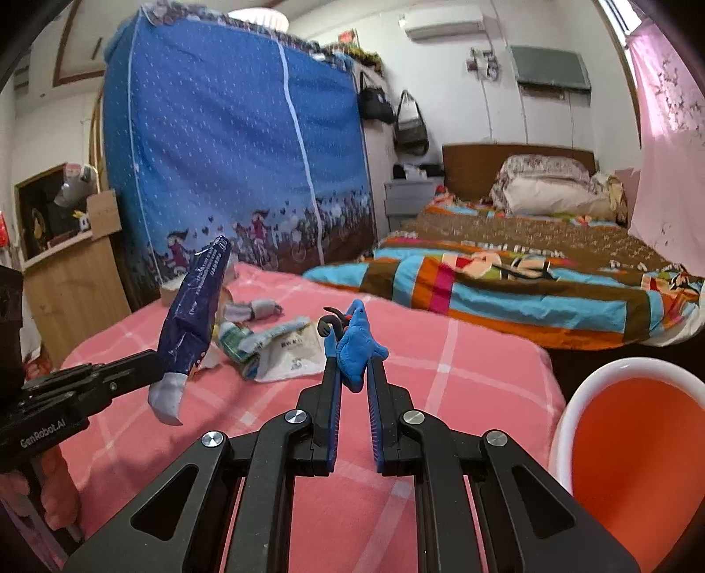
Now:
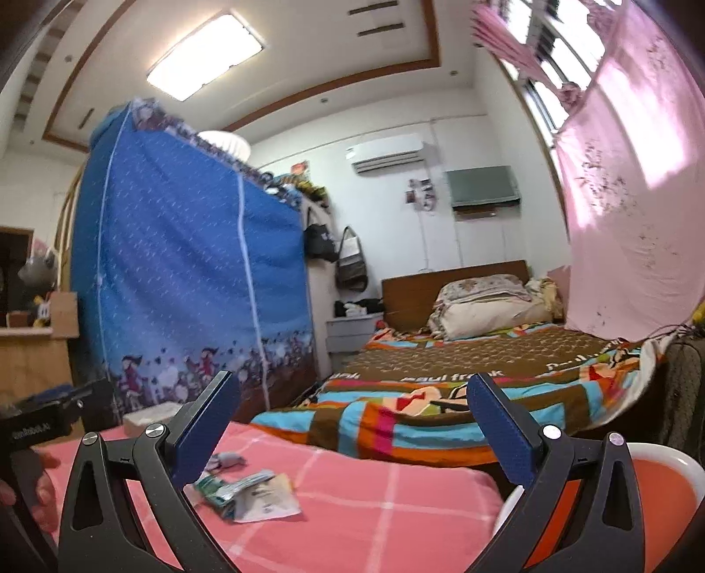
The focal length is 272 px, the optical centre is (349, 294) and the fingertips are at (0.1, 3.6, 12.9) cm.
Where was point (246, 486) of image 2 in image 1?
[275, 335]
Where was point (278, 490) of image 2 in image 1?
[312, 341]
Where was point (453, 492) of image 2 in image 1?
[519, 364]
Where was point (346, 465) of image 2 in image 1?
[399, 314]
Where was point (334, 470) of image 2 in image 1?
[384, 319]
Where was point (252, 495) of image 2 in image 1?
[281, 346]
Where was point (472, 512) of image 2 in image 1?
[538, 397]
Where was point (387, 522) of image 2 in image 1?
[441, 390]
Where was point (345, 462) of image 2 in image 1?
[397, 311]
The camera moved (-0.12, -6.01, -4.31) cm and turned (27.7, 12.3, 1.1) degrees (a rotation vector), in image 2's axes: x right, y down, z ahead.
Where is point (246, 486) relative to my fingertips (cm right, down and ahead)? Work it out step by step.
Same point in image 1: (275, 335)
Lens distortion: too large to triangulate
Depth by eye ~ 21.1 cm
Right of the camera ~ -10.5 cm
Down from the camera ~ 19.6 cm
Offset = (right, down, depth) - fingertips = (-10.5, 19.6, 21.1) - (0.1, 3.6, 12.9) = (-10.6, 16.0, 8.2) cm
Between the fingers? no
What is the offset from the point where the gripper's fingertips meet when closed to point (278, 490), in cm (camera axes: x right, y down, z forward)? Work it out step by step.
Same point in image 1: (312, 341)
Lens distortion: too large to triangulate
Depth by eye ~ 21.8 cm
Right of the camera ~ -7.2 cm
Down from the camera ~ 20.1 cm
Offset = (right, down, depth) - fingertips = (-7.2, 20.1, 21.8) - (0.1, 3.6, 12.9) = (-7.3, 16.5, 8.9) cm
Between the fingers? no
